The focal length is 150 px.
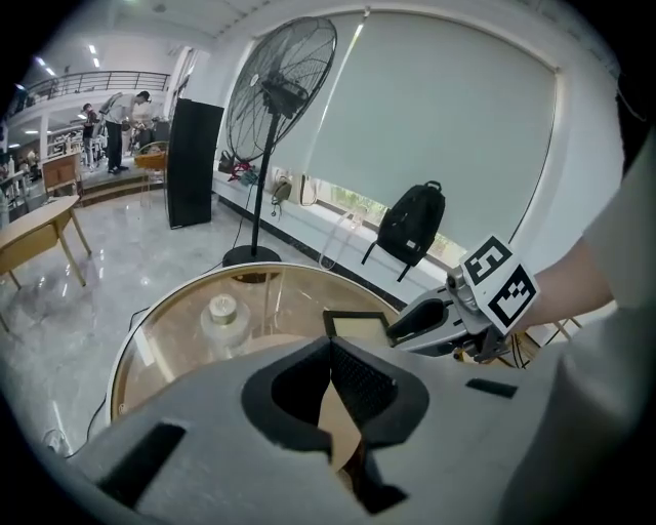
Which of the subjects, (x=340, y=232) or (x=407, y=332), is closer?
(x=407, y=332)

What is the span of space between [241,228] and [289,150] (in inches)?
35.17

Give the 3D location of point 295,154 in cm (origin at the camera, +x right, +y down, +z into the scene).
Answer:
(-29.3, -98.4, 126.1)

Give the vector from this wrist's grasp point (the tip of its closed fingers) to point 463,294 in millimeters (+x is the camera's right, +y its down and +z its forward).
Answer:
(160, -10, 41)

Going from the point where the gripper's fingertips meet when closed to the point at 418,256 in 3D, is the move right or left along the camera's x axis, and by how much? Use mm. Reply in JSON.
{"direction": "right", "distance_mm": 561}

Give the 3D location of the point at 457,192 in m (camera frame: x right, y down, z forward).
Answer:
(0.871, -0.449, 0.797)

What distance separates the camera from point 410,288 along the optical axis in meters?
0.983

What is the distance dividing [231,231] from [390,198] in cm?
138.9

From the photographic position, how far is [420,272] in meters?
0.915

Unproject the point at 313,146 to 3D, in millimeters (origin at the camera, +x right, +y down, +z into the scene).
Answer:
(-121, -989, 1163)

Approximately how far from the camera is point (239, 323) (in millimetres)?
168

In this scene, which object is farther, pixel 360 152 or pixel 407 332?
pixel 360 152

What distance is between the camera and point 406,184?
94.7cm

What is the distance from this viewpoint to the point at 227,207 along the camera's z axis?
1677 millimetres

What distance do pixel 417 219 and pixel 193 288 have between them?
1.064m

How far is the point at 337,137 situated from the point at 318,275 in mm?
1200

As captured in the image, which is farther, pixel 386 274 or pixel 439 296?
pixel 386 274

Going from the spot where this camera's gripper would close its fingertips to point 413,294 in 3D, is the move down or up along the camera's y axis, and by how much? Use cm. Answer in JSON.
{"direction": "down", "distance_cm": 19.5}

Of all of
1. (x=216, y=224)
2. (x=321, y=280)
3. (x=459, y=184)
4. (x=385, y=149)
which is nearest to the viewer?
(x=321, y=280)

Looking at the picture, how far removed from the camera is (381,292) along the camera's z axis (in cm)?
111.0

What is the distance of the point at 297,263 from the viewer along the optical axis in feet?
4.038

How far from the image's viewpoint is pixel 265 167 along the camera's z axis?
2.344 ft

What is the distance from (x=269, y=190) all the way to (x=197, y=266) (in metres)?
0.862

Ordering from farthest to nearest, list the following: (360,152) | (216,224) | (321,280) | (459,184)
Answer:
(216,224) → (360,152) → (459,184) → (321,280)

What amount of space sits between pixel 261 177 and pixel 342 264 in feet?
2.661

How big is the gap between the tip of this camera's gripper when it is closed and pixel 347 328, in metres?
0.196

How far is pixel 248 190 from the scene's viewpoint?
1437 mm
